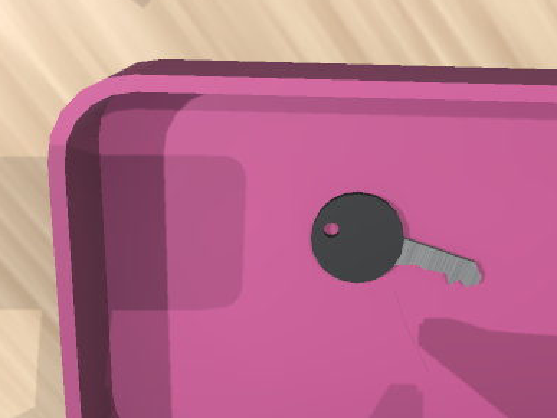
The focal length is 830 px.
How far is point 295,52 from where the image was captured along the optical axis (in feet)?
0.676

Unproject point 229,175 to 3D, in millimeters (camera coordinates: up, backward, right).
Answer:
(9, -212, -12)

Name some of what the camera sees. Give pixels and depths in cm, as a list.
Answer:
- key (377, 242): 21.2 cm
- tray (406, 366): 22.4 cm

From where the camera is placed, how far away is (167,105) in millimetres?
208

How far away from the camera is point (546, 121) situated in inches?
8.04

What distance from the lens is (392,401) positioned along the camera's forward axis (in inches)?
8.95

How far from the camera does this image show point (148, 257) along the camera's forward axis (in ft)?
0.720

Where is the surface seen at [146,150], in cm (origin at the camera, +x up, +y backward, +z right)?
(1.5, -21.2, -3.3)

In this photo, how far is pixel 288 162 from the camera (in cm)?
21.1

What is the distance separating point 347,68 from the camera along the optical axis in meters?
0.196

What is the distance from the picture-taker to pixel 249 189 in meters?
0.213

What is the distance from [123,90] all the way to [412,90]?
61 mm
